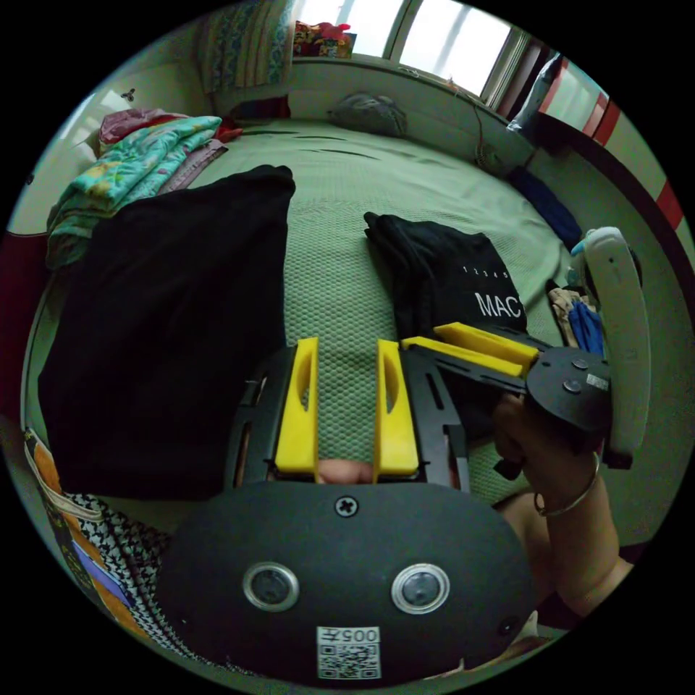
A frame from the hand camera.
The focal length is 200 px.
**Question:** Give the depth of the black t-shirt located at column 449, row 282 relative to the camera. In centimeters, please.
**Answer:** about 22.9 cm

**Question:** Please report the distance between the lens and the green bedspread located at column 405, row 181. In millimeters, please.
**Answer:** about 361 mm

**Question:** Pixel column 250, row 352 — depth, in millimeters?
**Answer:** about 133 mm

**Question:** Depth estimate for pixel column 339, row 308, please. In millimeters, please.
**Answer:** about 207 mm

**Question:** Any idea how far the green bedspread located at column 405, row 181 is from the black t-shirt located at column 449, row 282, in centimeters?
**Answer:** about 33.7 cm

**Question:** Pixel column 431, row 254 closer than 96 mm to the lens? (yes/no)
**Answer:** no

